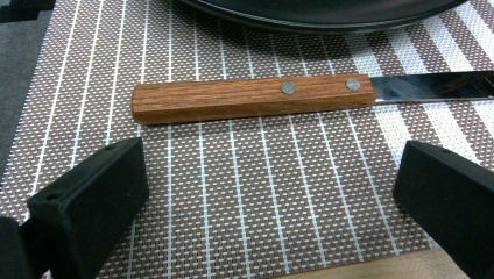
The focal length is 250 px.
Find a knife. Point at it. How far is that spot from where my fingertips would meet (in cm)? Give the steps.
Where the fingertips would meet: at (268, 156), depth: about 11.4 cm
Knife: at (170, 102), depth: about 9.8 cm
Ahead = object depth - fingertip depth = 9.8 - 11.4 = -1.6 cm
Right of the fingertips: about -3.9 cm
Down from the fingertips: about -2.2 cm
Total distance = sqrt(ahead^2 + right^2 + down^2) = sqrt((-1.6)^2 + (-3.9)^2 + (-2.2)^2) = 4.8 cm
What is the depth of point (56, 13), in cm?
13.9
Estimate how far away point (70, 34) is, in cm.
13.2
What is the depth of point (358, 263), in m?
0.085
